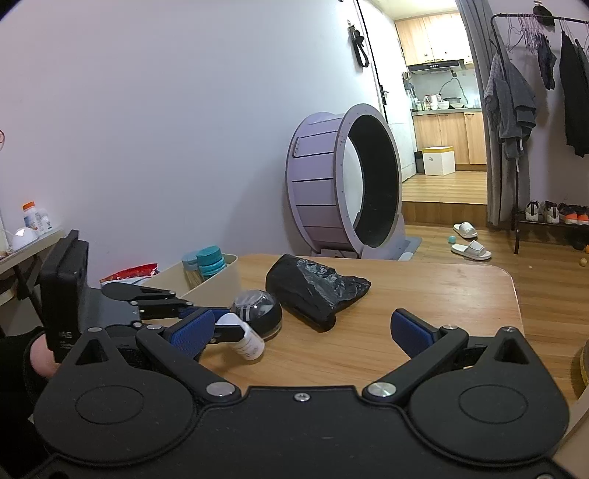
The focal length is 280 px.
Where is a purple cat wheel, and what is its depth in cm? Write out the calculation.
Pixel: (324, 221)
Endpoints: (339, 114), (348, 251)
Size in the image = sqrt((348 - 339)^2 + (251 - 114)^2) = 137 px
True size ≈ 64.3 cm
Distance = focal length * true size / size in the image = 280 * 64.3 / 137 = 131.4 cm
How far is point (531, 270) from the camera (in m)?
1.070
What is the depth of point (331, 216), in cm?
117.9
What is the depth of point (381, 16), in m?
2.330
